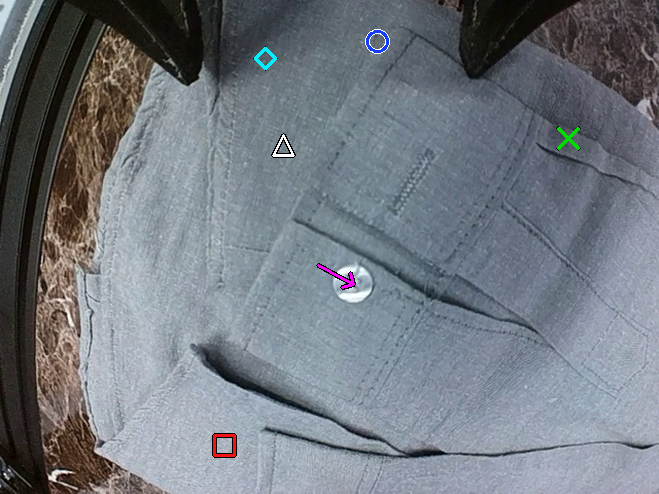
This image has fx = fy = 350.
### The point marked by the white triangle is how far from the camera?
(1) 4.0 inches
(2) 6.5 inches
1

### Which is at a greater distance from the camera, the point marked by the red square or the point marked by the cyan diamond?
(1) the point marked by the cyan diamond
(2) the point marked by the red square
2

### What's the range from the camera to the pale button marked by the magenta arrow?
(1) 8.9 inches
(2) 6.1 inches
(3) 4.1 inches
3

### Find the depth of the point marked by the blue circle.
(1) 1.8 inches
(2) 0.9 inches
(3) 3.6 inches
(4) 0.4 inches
3

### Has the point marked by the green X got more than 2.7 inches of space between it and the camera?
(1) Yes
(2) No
1

